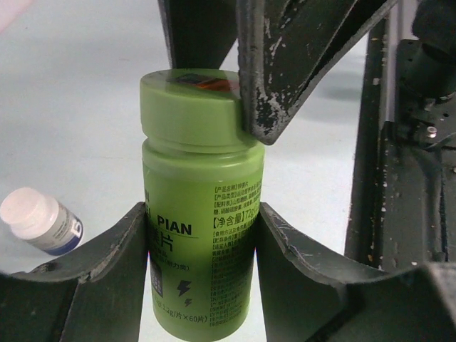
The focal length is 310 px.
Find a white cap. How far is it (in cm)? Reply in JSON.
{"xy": [26, 208], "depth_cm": 28.9}
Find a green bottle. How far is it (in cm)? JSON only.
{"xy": [201, 156], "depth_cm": 10.5}
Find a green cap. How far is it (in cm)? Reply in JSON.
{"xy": [189, 96], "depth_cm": 9.8}
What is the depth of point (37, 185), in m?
0.409
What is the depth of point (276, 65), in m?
0.089
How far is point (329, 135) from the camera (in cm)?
40.4
